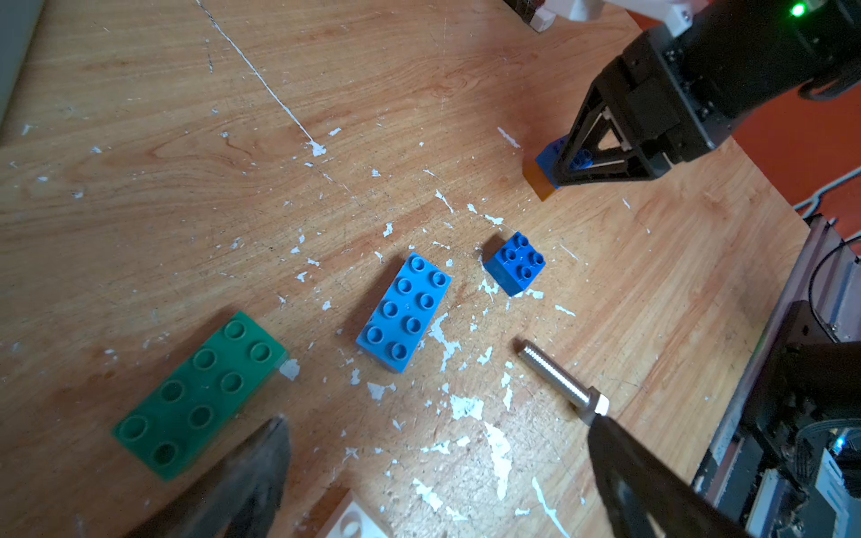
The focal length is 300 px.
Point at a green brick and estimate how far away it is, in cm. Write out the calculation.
Pixel: (200, 396)
Endpoints: (177, 369), (226, 422)
Size in the image = √((226 - 177)² + (422 - 369)²) = 72 px
Physical size ≈ 3.2 cm
Depth = focal length × physical size / size in the image = 300 × 3.2 / 72 = 13.3 cm
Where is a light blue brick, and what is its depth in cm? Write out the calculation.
Pixel: (402, 312)
Endpoints: (377, 360), (434, 265)
Size in the image = √((434 - 377)² + (360 - 265)²) = 111 px
Physical size ≈ 6.5 cm
Depth = focal length × physical size / size in the image = 300 × 6.5 / 111 = 17.6 cm
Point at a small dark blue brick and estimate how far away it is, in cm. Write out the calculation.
Pixel: (515, 263)
Endpoints: (498, 283), (534, 248)
Size in the image = √((534 - 498)² + (283 - 248)²) = 50 px
Physical size ≈ 3.7 cm
Depth = focal length × physical size / size in the image = 300 × 3.7 / 50 = 22.2 cm
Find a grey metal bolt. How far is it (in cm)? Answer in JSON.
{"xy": [558, 379], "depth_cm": 20.5}
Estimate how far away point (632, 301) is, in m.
0.27
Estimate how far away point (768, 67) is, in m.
0.15
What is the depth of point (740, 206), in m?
0.39
